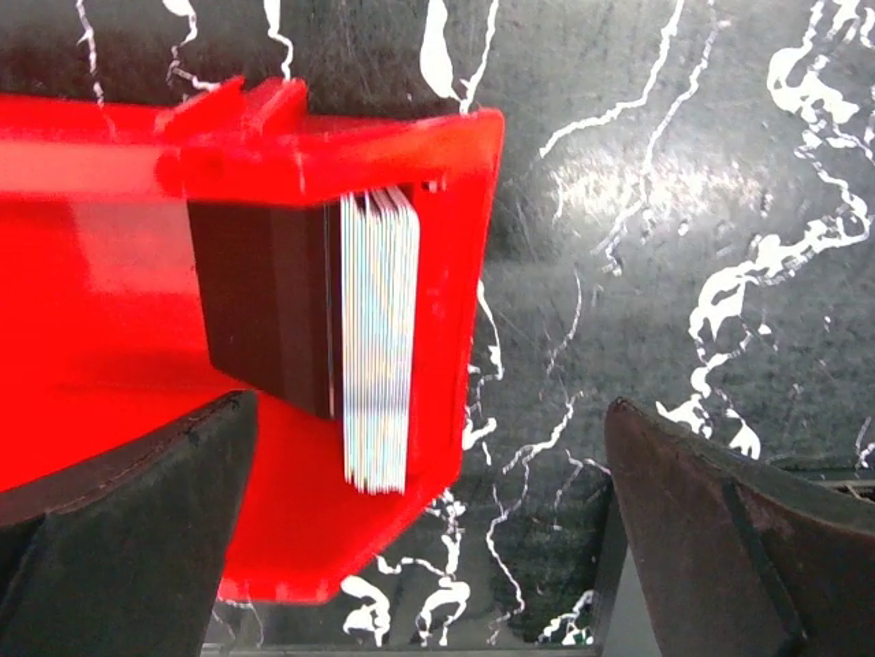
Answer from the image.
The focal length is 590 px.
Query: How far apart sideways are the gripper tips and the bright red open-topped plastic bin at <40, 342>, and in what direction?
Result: Left by 13.5 centimeters
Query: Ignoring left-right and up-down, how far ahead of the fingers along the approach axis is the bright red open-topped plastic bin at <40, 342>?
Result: 4.5 centimeters
